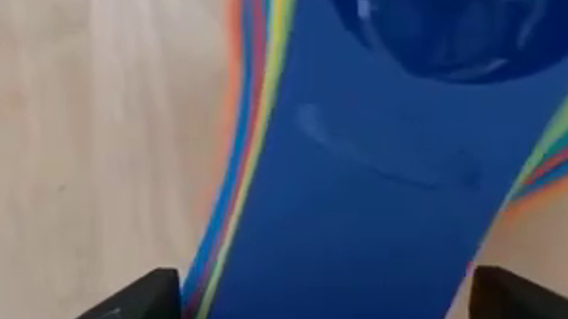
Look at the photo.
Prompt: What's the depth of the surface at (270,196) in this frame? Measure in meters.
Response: The depth is 0.092 meters.

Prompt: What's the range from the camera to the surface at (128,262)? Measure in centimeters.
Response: The surface at (128,262) sits about 16.5 centimeters away.

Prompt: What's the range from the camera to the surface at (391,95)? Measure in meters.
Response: The camera is 0.091 meters from the surface at (391,95).

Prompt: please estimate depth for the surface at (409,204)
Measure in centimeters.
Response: It's roughly 9.0 centimeters from the lens.

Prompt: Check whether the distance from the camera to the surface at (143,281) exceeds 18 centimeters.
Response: No.

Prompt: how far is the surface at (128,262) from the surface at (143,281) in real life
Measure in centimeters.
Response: Looks like 6.8 centimeters.

